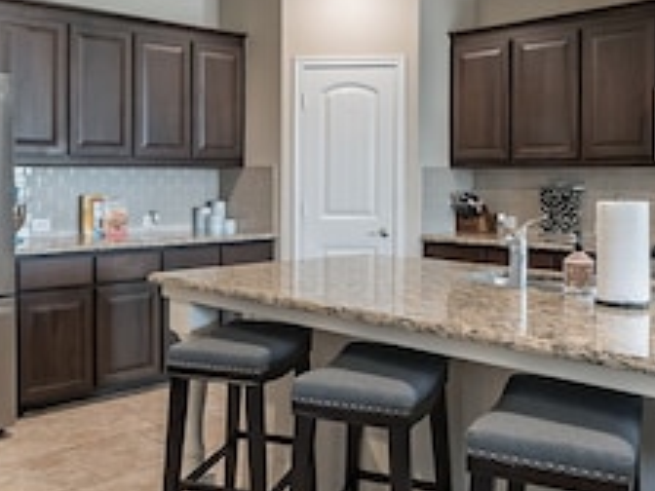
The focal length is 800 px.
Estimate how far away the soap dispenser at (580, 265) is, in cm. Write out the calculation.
Opposite edges: (579, 236), (581, 295)
Physical size: about 17.7 cm
Size in pixels = sqrt((581 - 579)^2 + (295 - 236)^2) = 59 px
Distance = focal length * physical size / size in pixels = 800 * 17.7 / 59 = 240.0 cm
